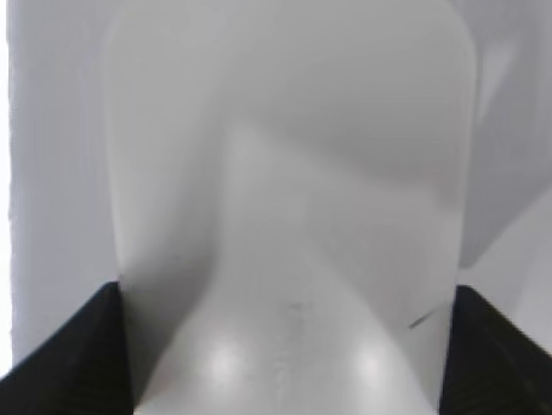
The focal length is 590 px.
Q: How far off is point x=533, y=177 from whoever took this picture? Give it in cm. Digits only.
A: 12.1
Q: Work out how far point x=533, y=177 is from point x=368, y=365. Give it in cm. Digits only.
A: 5.1
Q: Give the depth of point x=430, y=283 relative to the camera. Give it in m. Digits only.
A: 0.107
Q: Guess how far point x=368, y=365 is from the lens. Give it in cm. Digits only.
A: 11.6
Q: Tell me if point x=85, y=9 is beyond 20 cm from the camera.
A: no
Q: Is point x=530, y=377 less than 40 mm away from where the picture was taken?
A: no
